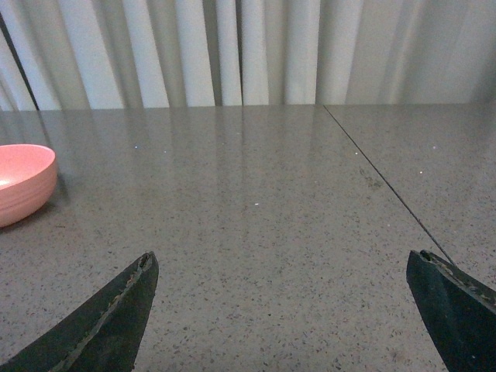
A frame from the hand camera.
Say the depth of the bowl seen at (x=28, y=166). Answer in a sentence.

It's roughly 37.7 centimeters from the lens.

How far should you strafe to line up with the bowl? Reply in plain English.

28.0 centimeters to the left to line up with the bowl.

